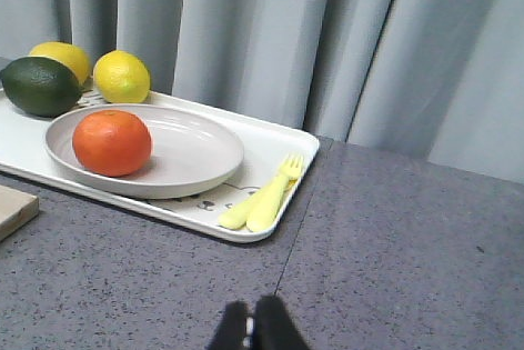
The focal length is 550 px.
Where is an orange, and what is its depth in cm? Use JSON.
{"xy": [111, 139], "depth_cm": 49.7}
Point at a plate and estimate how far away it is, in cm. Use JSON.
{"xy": [198, 152], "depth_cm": 61.4}
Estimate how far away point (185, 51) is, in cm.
72.4
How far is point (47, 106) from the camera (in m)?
0.61
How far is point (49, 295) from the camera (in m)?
0.38
